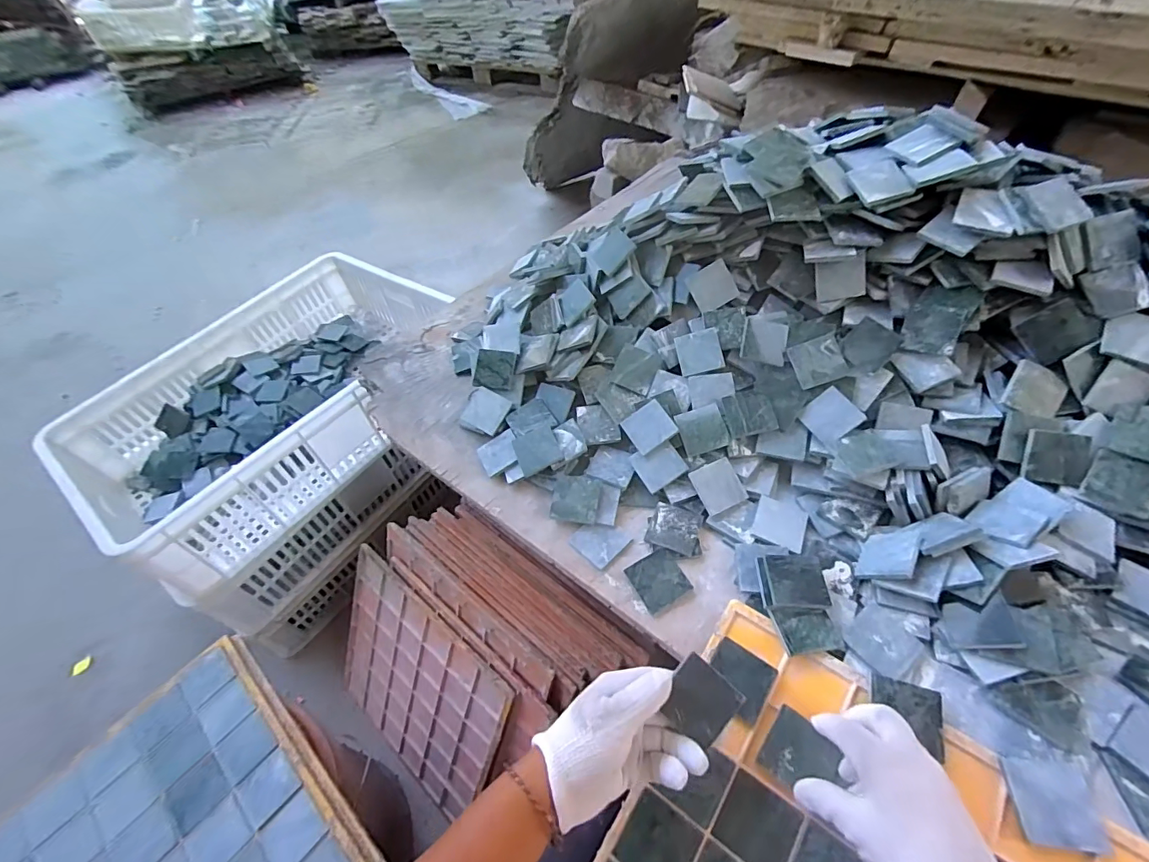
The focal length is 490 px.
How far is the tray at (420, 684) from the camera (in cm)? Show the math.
Opposite edges: (362, 547), (451, 819)
Real span ≈ 43.4 cm
Span in pixels = √((451 - 362)² + (819 - 547)²) = 286 px
Depth = focal length · real span / span in pixels = 490 · 43.4 / 286 = 74.4 cm
